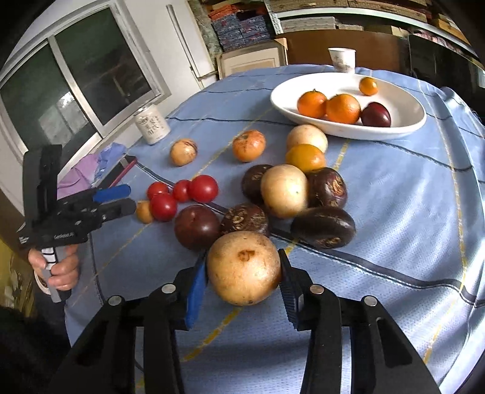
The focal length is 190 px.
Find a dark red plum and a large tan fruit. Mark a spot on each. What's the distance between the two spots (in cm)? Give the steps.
Dark red plum: pixel (196, 226), depth ≈ 14.5 cm
Large tan fruit: pixel (244, 268), depth ≈ 9.4 cm
Offset across the image ≈ 4.1 cm
Depth offset = 14.5 - 9.4 = 5.1 cm
Straight-line distance = √(offset across the image² + depth offset²) = √(4.1² + 5.1²) = 6.5 cm
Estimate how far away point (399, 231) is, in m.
0.116
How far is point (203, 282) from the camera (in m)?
0.097
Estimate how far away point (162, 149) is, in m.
0.353
